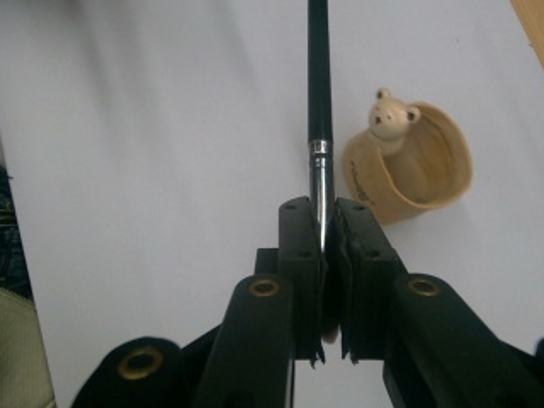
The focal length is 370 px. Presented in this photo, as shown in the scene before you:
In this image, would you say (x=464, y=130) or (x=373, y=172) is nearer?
(x=373, y=172)

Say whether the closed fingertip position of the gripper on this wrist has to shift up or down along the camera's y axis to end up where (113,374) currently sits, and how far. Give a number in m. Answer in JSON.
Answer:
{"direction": "down", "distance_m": 0.018}

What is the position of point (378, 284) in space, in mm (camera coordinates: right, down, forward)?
(21, 16, 73)

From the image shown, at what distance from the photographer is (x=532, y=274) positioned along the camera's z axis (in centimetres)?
31.8

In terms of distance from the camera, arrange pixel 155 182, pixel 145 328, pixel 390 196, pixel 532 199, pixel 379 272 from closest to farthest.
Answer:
pixel 379 272
pixel 390 196
pixel 145 328
pixel 155 182
pixel 532 199

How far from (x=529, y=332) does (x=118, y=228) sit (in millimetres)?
357

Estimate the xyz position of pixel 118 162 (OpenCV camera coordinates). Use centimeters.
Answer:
(-12.6, -3.4, 30.9)

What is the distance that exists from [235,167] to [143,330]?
0.482 feet

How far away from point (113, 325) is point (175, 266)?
2.46 inches

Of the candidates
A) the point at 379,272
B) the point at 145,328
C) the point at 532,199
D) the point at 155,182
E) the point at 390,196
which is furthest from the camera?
the point at 532,199

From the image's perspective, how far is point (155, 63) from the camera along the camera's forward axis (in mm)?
329

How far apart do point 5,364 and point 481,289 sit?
41.4 cm

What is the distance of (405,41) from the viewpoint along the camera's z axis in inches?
14.01

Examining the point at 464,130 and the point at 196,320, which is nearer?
the point at 196,320

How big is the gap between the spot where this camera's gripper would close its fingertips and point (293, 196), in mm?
205

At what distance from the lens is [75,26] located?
33.0 cm

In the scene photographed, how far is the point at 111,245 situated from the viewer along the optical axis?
0.296 m

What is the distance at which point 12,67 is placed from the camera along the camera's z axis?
0.318 metres

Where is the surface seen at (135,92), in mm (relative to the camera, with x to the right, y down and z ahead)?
(-117, -96, 322)

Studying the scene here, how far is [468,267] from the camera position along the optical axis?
1.032ft

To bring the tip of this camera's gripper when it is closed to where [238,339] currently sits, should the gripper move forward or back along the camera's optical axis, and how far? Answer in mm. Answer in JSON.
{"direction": "back", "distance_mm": 54}

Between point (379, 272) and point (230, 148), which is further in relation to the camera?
point (230, 148)

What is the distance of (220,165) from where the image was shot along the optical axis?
31.6cm

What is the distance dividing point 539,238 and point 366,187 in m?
0.189

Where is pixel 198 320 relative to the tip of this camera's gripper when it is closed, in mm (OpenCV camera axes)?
(-71, 84, 178)

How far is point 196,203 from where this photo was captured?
1.009ft

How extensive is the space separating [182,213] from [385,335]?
25.0cm
